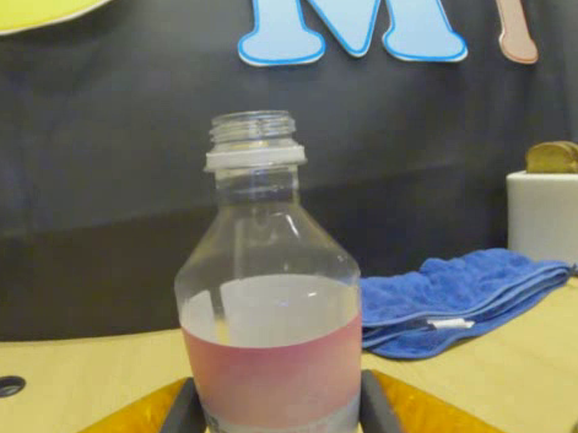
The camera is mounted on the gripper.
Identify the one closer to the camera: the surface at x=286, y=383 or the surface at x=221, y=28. the surface at x=286, y=383
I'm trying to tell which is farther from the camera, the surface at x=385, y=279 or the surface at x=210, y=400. the surface at x=385, y=279
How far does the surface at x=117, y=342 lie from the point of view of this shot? roughly 0.45 metres
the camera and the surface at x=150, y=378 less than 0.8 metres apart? yes
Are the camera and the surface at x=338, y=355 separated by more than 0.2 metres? no
